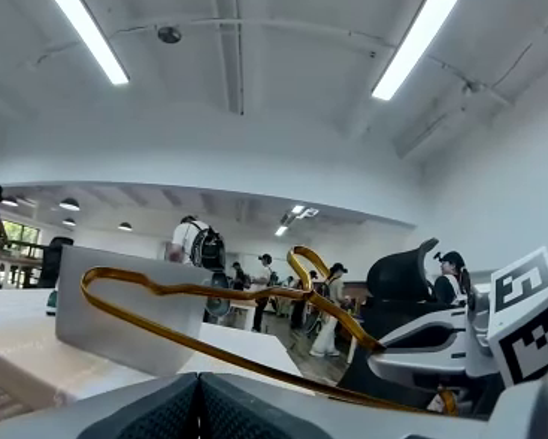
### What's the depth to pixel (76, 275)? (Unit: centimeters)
38.7 centimeters

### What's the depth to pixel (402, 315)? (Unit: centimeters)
79.6 centimeters

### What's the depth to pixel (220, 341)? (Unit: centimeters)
80.8 centimeters

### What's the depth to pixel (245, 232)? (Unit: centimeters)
591.6 centimeters

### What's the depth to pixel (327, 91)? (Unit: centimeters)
340.9 centimeters

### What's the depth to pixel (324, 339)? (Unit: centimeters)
382.5 centimeters

